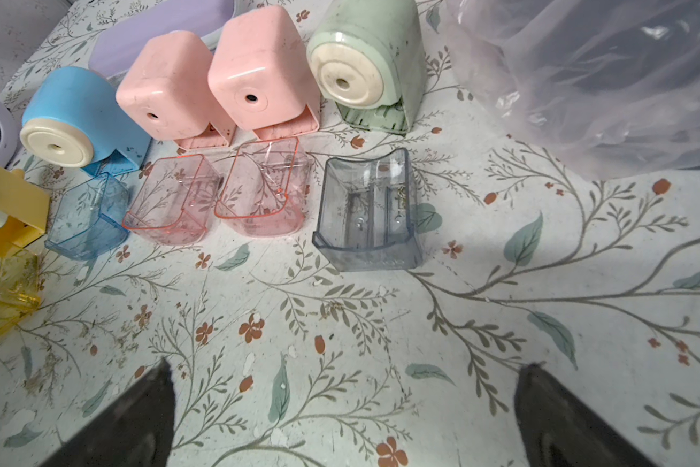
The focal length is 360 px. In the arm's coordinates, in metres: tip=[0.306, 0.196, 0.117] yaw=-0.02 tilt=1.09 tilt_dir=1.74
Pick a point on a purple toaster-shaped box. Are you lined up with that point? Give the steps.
Purple toaster-shaped box: at (197, 12)
Where the gripper would land if it went straight down: (423, 419)
Error right in the image ≈ -0.185 m
Error up in the image ≈ 0.332 m
Image right, in the arm's axes = (cos(yaw), sin(yaw)) = (cos(-0.02), sin(-0.02)) = (1.000, -0.020)
Image up, in the arm's axes = (-sin(yaw), cos(yaw)) = (0.020, 1.000)
Move = error right × image right + error up × image up = -0.185 × (1.000, -0.020) + 0.332 × (0.020, 1.000) = (-0.178, 0.336) m
Target = tip + move = (0.306, 0.196) + (-0.178, 0.336) = (0.128, 0.532) m
Length of the move = √((-0.178)² + 0.336²) = 0.380 m
Lined up (within 0.02 m)? 0.380 ≥ 0.02, so no
